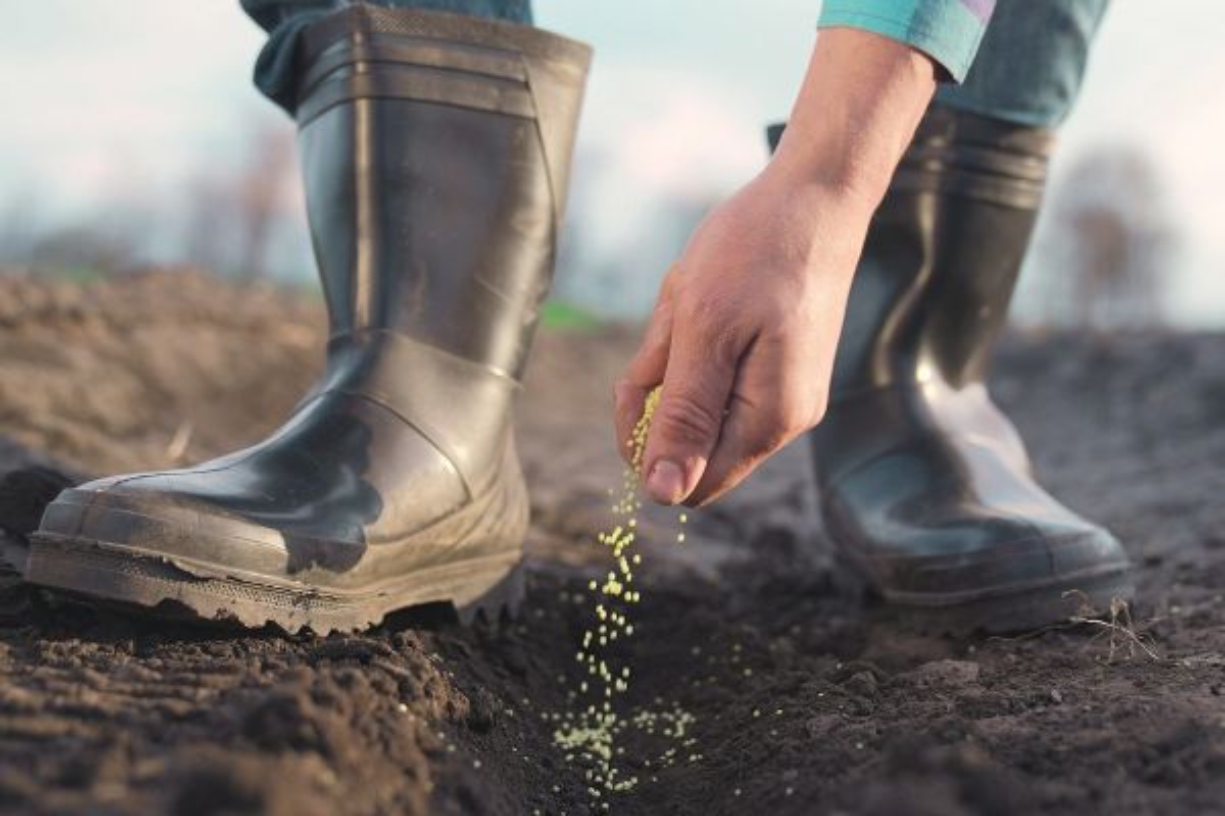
Operator: From where the camera stands, is the black rubber boot seen at (940, 409) or the spot at pixel (366, 451) closer?
Robot: spot at pixel (366, 451)
Operator: From where the camera stands, is the rubber boot sole seen at (264, 594) or the spot at pixel (491, 245) closer?
Robot: rubber boot sole seen at (264, 594)
Operator: Along the viewing direction, how far away is the spot at pixel (344, 504)? Answer in inches. Just the number.
Robot: 34.5
Operator: Work out how far the spot at pixel (448, 58) is from the camera's viewpoint. Answer in inches. Just the number.
Robot: 37.0
